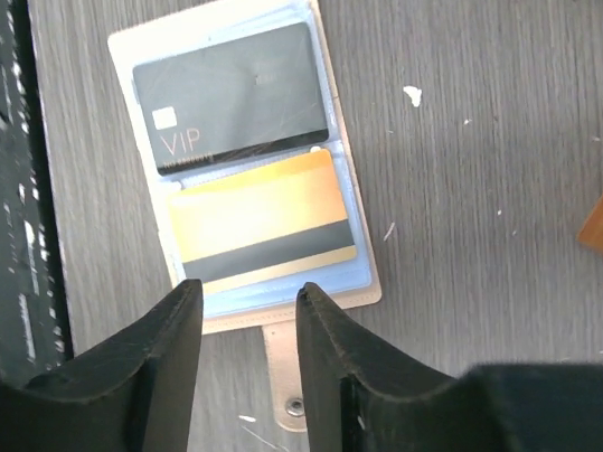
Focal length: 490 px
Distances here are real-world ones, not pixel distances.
The estimated distance from the spot at (414,376) to the spot at (44,332) is 24.7 cm.
Between the spot at (168,405) and the spot at (371,265), the more distant from the lens is the spot at (371,265).
The camera is separated from the spot at (217,304) by 23.9 cm.
Seen from the camera, the spot at (435,185) lies at a depth of 23.6 cm.
The spot at (44,332) sits deeper in the scene than the spot at (414,376), by 18.2 cm.
The spot at (384,132) has a depth from the camera of 23.5 cm.
